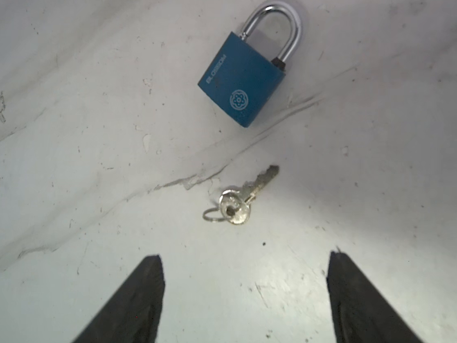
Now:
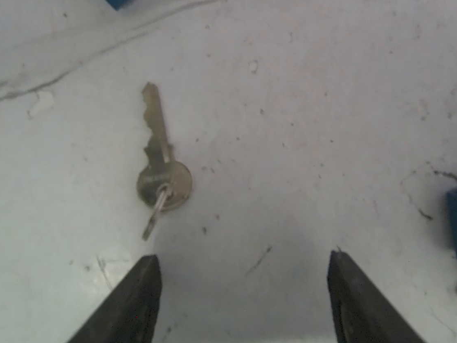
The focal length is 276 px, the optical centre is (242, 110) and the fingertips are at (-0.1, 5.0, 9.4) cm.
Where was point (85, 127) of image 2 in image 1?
[238, 199]
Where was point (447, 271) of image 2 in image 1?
out of view
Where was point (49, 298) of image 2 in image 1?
[231, 305]
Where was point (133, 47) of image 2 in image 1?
[260, 146]
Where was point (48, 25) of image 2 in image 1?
[212, 138]
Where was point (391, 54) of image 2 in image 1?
out of view
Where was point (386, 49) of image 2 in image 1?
out of view
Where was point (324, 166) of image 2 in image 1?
[418, 227]
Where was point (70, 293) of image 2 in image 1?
[242, 304]
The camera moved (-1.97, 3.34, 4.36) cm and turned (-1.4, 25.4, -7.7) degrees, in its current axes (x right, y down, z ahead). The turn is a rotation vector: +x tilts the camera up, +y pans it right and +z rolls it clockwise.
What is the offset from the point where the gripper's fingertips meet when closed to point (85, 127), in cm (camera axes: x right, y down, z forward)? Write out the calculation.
In image 1: (238, 199)
Lens distortion: small, but non-square pixels can throw off triangulation
Depth ~ 9.9 cm
Right of the camera = (x - centre x) * depth / focal length = (85 - 242) * 9.9 / 276 = -5.6 cm
Down from the camera = (y - centre y) * depth / focal length = (127 - 110) * 9.9 / 276 = 0.6 cm
Offset = (right, down, depth) - fingertips = (-5.6, 0.6, 9.9) - (-0.1, 5.0, 9.4) = (-5.5, -4.4, 0.5) cm
Is that point where the fingertips would close? no
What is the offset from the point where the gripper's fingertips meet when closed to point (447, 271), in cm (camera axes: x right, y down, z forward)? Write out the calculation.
In image 1: out of view, so can't triangulate
Depth ~ 10.8 cm
Right of the camera ~ 8.0 cm
Down from the camera ~ 5.9 cm
Offset = (right, down, depth) - fingertips = (8.0, 5.9, 10.8) - (-0.1, 5.0, 9.4) = (8.1, 0.9, 1.4) cm
Is that point where the fingertips would close? no
